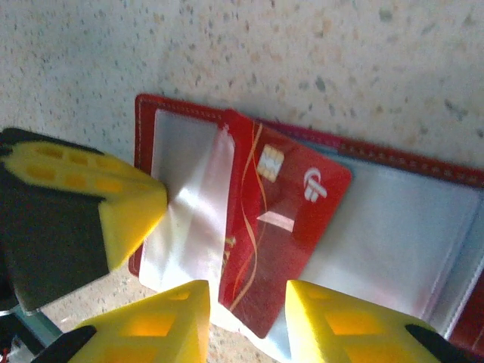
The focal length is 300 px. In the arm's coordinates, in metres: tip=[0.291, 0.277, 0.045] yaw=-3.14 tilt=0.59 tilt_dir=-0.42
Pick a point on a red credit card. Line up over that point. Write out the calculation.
Red credit card: at (288, 189)
Where the gripper would land: (282, 260)
Offset right in the picture ≈ 0.001 m
Offset up in the picture ≈ 0.028 m
Picture right, in the arm's axes = (cos(yaw), sin(yaw)) = (cos(-3.14), sin(-3.14)) = (-1.000, -0.002)
Picture up, in the arm's axes = (-sin(yaw), cos(yaw)) = (0.002, -1.000)
Move = offset right * picture right + offset up * picture up = 0.001 * (-1.000, -0.002) + 0.028 * (0.002, -1.000) = (-0.001, -0.028) m
Goal = tip + move = (0.291, 0.277) + (-0.001, -0.028) = (0.290, 0.249) m
Distance to move = sqrt((-0.001)^2 + (-0.028)^2) = 0.028 m
Lined up to begin with (within 0.02 m)? 0.028 >= 0.02, so no
